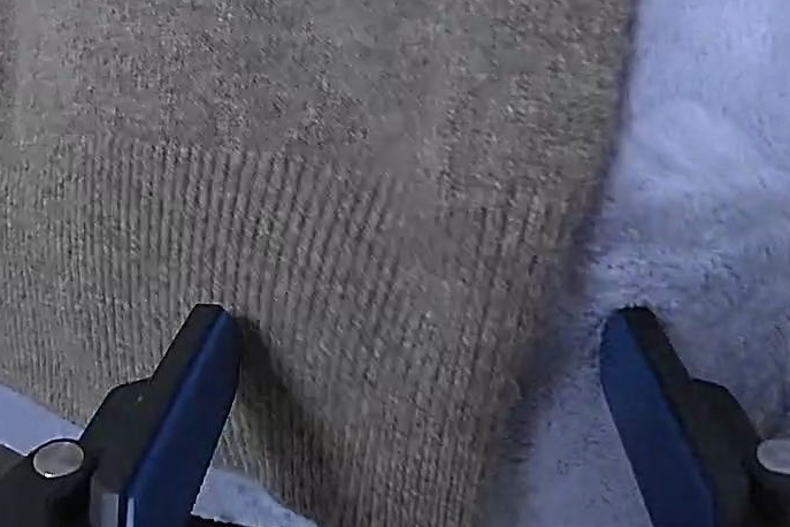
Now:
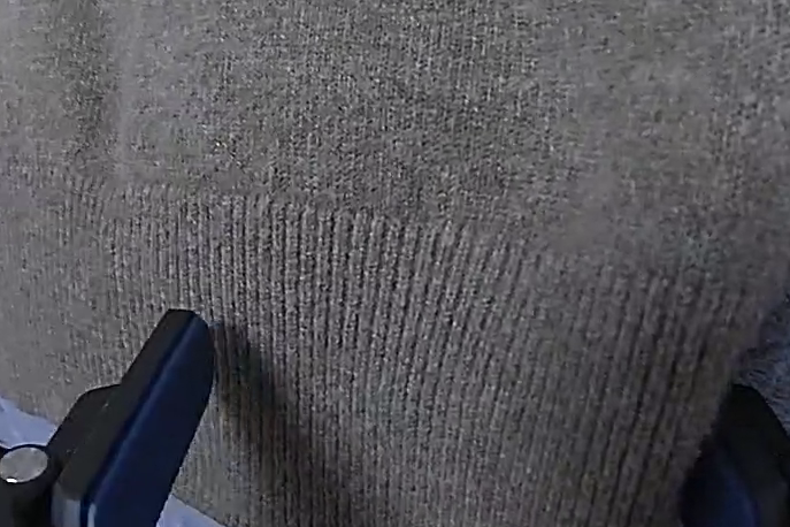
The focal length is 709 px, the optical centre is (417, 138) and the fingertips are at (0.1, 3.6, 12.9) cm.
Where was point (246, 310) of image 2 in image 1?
[93, 231]
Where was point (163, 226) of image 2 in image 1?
[42, 166]
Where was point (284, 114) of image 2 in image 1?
[124, 65]
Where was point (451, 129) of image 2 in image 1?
[241, 68]
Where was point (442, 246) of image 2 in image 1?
[232, 165]
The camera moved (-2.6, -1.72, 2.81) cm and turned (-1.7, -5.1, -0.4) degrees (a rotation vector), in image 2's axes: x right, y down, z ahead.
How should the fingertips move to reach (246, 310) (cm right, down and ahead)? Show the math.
Match in image 1: (93, 231)
Lens distortion: large, but it has little effect on this depth
Without the rotation = (93, 231) rotated by (1.7, 5.1, 0.4) degrees = (167, 205)
Parallax in y = 205 - 310 = -105 px
Pixels from centre = 205 - 138 = 67 px
Depth = (focal length * move down - pixels from centre * move ahead) / parallax = (709 * (-1.72) - 67 * 2.81) / (-105) = (-1219.48 - 188.27) / (-105) = -1407.75 / (-105) = 13.4 cm
Right of the camera: about -3.4 cm
Down from the camera: about 3.4 cm
Offset = (right, down, depth) - fingertips = (-3.4, 3.4, 13.4) - (0.1, 3.6, 12.9) = (-3.5, -0.2, 0.5) cm
Between the fingers? maybe
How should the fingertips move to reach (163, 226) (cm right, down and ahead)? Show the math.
Match in image 1: (42, 166)
Lens distortion: large, but it has little effect on this depth
Without the rotation = (42, 166) rotated by (1.7, 5.1, 0.4) degrees = (119, 142)
Parallax in y = 142 - 226 = -84 px
Pixels from centre = 142 - 138 = 4 px
Depth = (focal length * move down - pixels from centre * move ahead) / parallax = (709 * (-1.72) - 4 * 2.81) / (-84) = (-1219.48 - 11.24) / (-84) = -1230.72 / (-84) = 14.7 cm
Right of the camera: about -5.5 cm
Down from the camera: about 1.9 cm
Offset = (right, down, depth) - fingertips = (-5.5, 1.9, 14.7) - (0.1, 3.6, 12.9) = (-5.6, -1.7, 1.8) cm
Between the fingers? no
